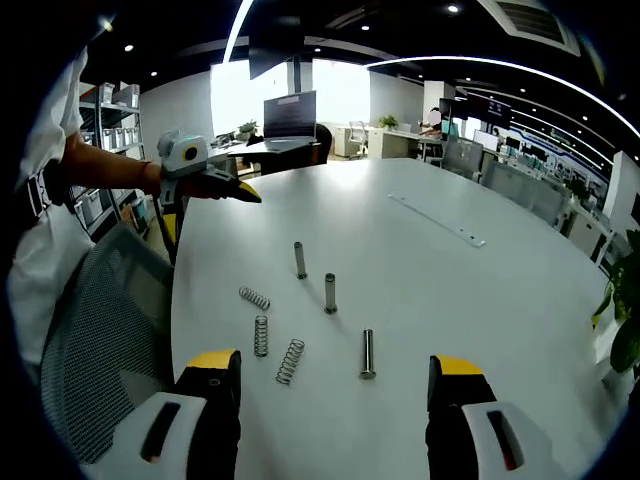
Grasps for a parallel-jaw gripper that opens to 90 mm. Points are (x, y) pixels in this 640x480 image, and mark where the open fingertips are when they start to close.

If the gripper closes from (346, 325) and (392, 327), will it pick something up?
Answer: No

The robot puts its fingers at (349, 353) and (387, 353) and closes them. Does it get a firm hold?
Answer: Yes

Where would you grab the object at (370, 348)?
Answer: [[353, 351], [383, 352]]

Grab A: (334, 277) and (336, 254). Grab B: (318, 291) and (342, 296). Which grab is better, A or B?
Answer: B

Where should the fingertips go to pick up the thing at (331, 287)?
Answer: [[311, 292], [349, 295]]

